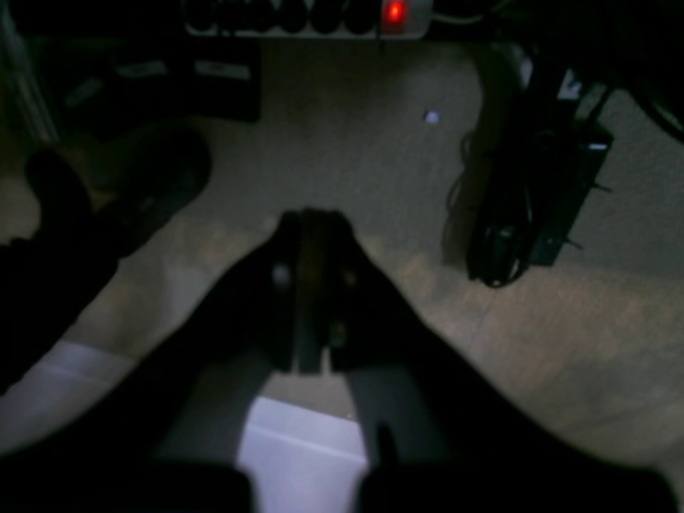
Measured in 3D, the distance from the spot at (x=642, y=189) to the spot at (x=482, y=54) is 281 mm.
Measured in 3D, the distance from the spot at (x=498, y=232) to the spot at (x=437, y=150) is 146 mm.
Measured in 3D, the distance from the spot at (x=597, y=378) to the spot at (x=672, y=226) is 313 mm.
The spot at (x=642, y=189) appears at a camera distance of 551 mm.
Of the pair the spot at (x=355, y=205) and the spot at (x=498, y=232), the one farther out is the spot at (x=355, y=205).
